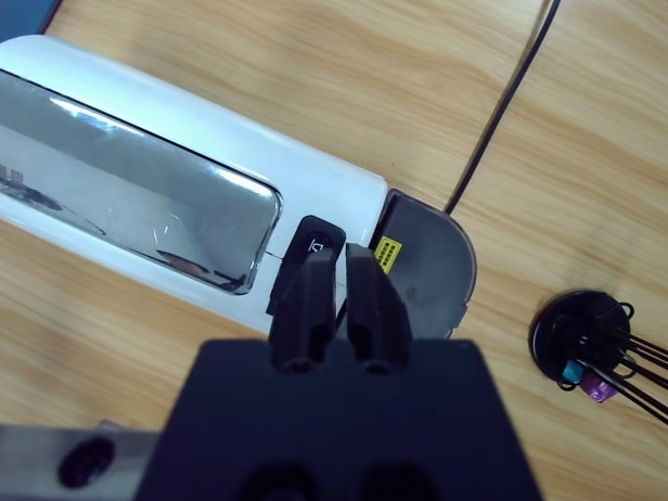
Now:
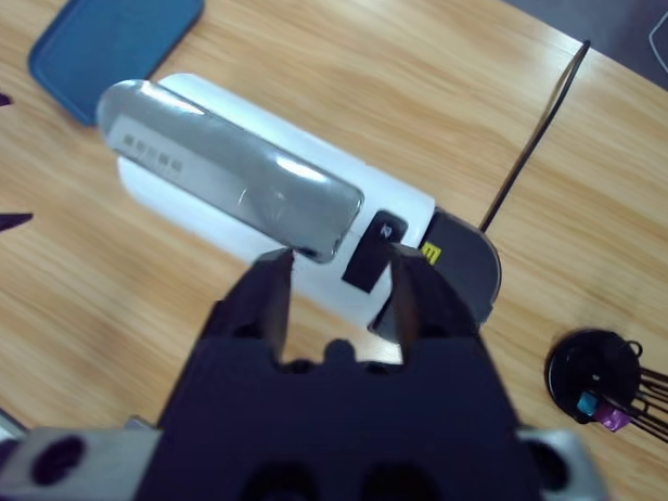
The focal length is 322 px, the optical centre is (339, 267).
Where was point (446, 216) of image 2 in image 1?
[405, 199]
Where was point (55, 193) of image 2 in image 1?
out of view
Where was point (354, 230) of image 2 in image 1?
[272, 250]
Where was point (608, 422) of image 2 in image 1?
[596, 393]
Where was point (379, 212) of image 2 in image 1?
[304, 219]
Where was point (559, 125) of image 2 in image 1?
[547, 52]
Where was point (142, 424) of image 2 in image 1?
[115, 429]
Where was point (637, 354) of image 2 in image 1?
[628, 315]
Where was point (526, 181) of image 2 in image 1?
[509, 126]
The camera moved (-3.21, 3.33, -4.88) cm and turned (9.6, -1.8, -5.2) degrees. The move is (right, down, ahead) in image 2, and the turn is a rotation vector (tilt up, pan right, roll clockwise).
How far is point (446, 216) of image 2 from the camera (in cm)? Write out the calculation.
Same point in image 1: (405, 199)
Lens distortion: small
Without the rotation = (405, 199) rotated by (-9.6, 1.8, 5.2) degrees = (418, 260)
Shift in y = 260 - 216 = 44 px
Pixels from centre = 260 - 267 = -7 px
Depth = (focal length * move down - pixels from centre * move ahead) / shift = (322 * 3.33 - (-7) * (-4.88)) / 44 = (1072.26 - 34.16) / 44 = 1038.1 / 44 = 23.6 cm
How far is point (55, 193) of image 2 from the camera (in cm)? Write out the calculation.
Same point in image 1: out of view, so can't triangulate
Estimated depth ~ 42.8 cm
